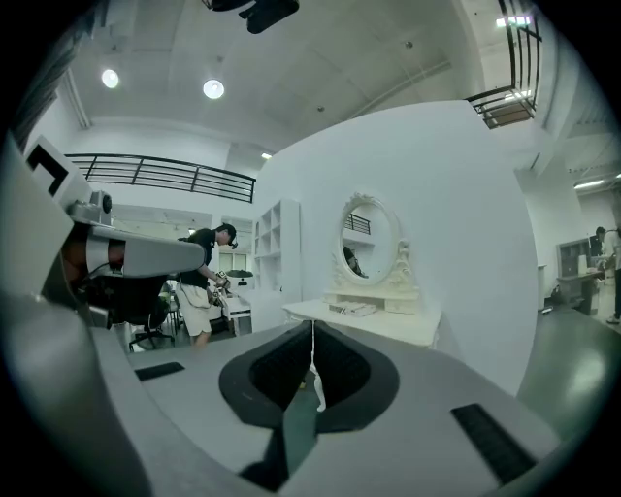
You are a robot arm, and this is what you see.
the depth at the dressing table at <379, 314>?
0.74 meters
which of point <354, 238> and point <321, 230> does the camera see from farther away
point <321, 230>
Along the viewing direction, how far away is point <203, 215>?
2.91 meters
